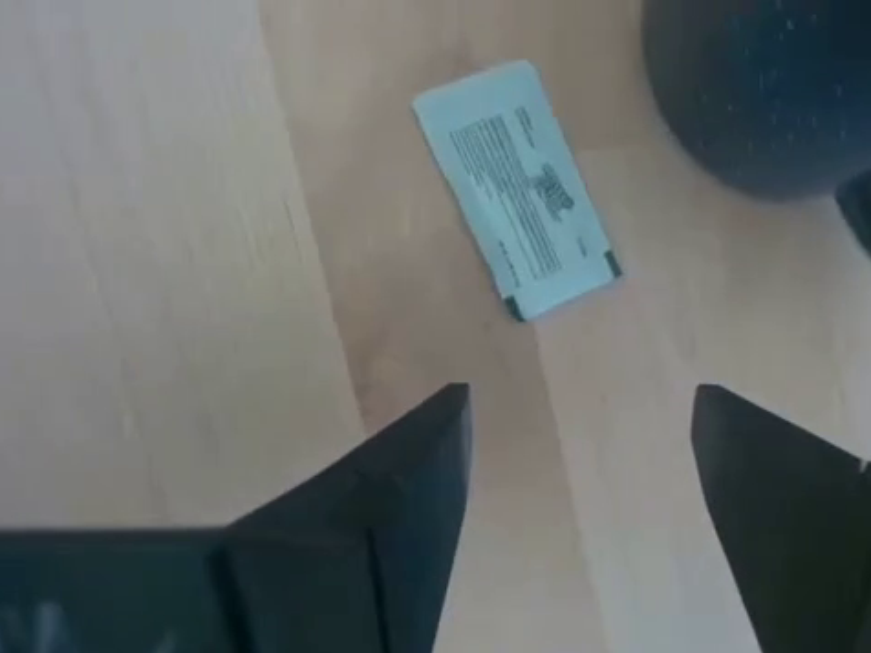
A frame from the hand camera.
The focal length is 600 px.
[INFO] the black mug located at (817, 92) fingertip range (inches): 3.4
